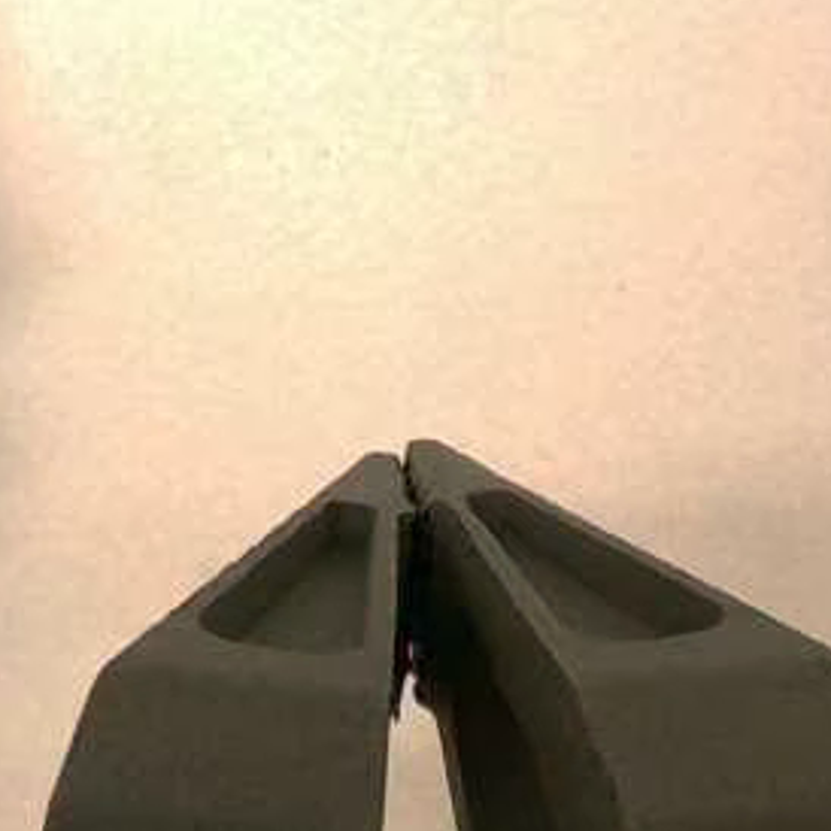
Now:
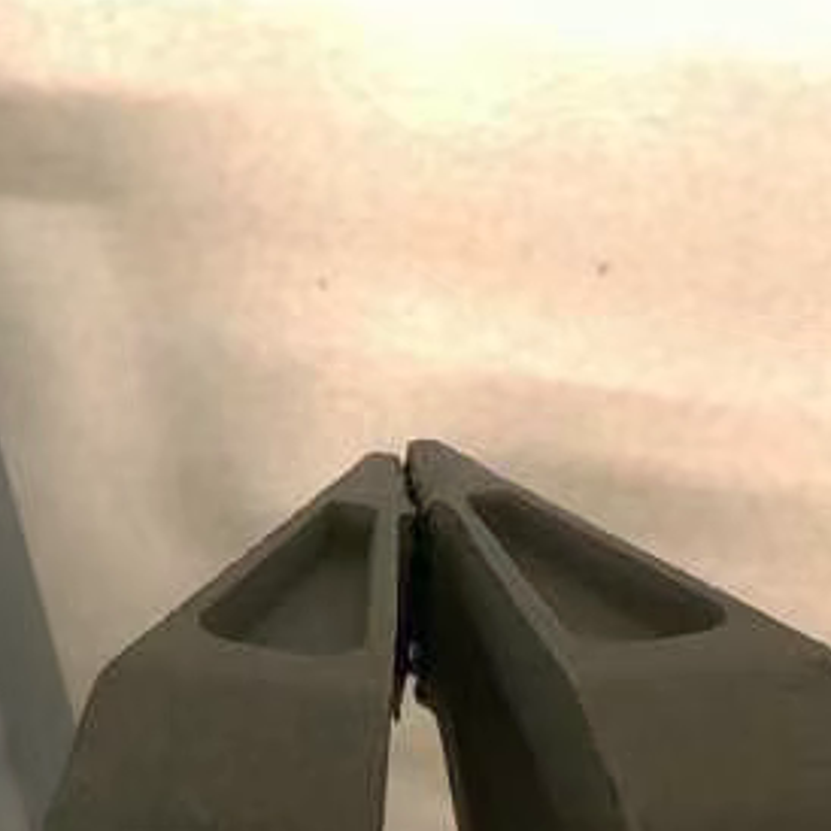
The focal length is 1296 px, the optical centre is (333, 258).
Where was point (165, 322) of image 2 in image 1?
out of view
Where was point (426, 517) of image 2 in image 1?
on the gripper
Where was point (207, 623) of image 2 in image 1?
on the gripper
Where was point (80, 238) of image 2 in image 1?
out of view
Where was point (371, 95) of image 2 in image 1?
out of view
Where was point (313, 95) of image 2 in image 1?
out of view
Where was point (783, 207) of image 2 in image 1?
out of view
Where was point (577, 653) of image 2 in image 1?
on the gripper
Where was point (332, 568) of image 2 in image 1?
on the gripper
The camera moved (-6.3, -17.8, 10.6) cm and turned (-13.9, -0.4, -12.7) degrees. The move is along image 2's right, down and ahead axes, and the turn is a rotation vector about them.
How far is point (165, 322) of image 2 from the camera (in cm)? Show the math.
Same point in image 1: out of view, so can't triangulate
Estimated depth ≈ 22.1 cm
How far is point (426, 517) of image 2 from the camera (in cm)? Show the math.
Same point in image 1: it moves with the camera, so can't triangulate
Estimated depth ≈ 12.2 cm
